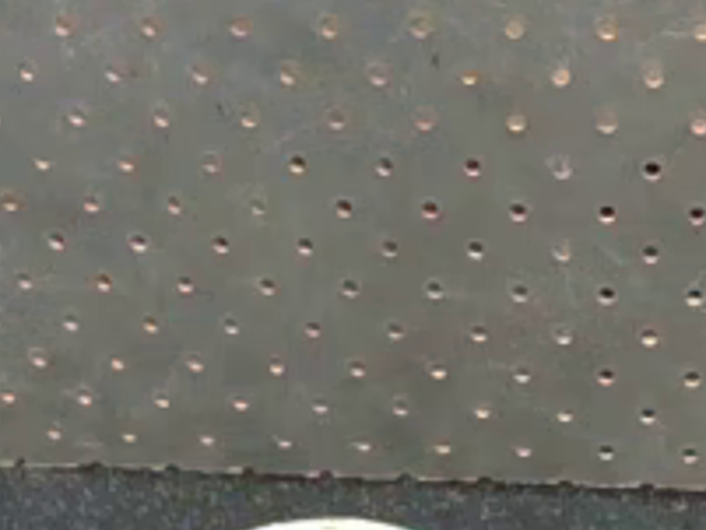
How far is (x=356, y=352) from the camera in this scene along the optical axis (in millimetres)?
366

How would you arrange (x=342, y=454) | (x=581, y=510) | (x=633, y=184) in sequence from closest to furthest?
(x=633, y=184), (x=581, y=510), (x=342, y=454)

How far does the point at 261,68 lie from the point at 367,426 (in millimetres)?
115

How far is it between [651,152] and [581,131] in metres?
0.021

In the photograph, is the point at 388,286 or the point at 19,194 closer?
the point at 388,286

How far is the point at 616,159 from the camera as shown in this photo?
0.323 metres

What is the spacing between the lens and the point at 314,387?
0.374m

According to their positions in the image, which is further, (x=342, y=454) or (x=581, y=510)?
(x=342, y=454)

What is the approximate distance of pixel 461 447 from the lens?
14.42 inches

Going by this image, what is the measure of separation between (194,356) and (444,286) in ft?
0.281

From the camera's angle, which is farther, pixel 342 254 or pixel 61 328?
pixel 61 328

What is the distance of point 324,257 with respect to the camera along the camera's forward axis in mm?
359

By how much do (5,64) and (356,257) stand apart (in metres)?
0.114

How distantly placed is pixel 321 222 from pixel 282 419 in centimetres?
6.8

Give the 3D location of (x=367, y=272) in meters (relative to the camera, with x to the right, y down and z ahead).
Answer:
(0.006, 0.002, 0.356)

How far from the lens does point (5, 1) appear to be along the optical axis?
0.361 meters

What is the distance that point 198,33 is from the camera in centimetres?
34.8

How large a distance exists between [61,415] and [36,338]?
0.090 feet

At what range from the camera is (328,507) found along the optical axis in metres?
0.370

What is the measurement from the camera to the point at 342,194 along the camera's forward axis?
0.351 m

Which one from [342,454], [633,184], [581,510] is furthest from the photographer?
[342,454]

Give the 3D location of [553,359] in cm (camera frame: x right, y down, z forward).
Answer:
(6.1, 2.9, 34.8)

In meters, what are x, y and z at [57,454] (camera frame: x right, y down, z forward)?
(-0.095, 0.064, 0.409)
